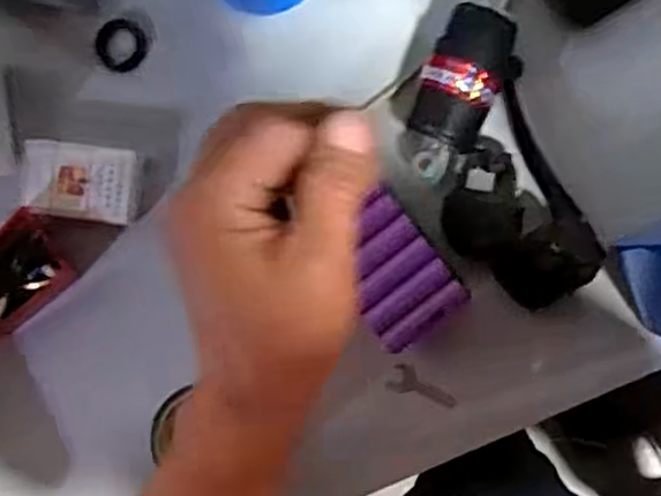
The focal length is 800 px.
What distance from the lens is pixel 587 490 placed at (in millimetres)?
1296

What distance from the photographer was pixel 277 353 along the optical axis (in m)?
0.312

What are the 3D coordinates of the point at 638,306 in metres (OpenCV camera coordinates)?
(0.222, 0.042, 0.562)

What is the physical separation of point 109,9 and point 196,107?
0.100m

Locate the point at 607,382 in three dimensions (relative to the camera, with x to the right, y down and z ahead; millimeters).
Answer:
(204, 99, 571)

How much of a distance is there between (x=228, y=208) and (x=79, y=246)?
0.357 metres

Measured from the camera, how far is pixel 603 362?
57.1cm

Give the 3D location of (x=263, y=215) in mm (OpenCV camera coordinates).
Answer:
(-26, -12, 320)

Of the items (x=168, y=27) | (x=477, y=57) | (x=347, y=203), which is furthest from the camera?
(x=168, y=27)

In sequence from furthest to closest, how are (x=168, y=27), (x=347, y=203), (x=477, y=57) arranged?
(x=168, y=27) → (x=477, y=57) → (x=347, y=203)

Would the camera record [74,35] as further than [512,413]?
Yes

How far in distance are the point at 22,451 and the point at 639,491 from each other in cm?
100.2

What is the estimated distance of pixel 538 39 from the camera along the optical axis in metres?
0.577

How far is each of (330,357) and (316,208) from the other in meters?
0.060

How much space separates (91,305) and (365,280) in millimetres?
269

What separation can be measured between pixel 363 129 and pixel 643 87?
331mm

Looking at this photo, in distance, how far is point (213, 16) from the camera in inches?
24.43

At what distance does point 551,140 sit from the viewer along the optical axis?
57.7cm

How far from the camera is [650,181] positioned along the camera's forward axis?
0.572m

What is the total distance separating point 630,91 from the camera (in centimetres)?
57.9

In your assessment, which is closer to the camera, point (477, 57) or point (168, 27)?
point (477, 57)

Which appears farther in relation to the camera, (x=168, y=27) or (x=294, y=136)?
(x=168, y=27)

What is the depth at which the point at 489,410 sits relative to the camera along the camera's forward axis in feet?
1.940
